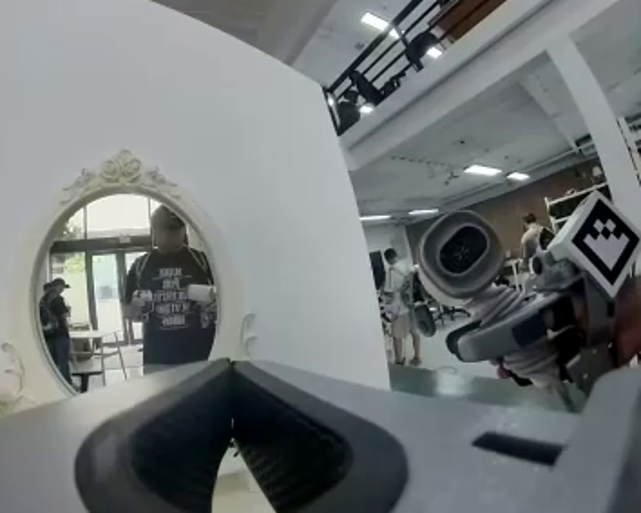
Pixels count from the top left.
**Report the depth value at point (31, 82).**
38 centimeters.

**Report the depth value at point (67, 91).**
45 centimeters.

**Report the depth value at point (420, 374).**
330 centimeters.

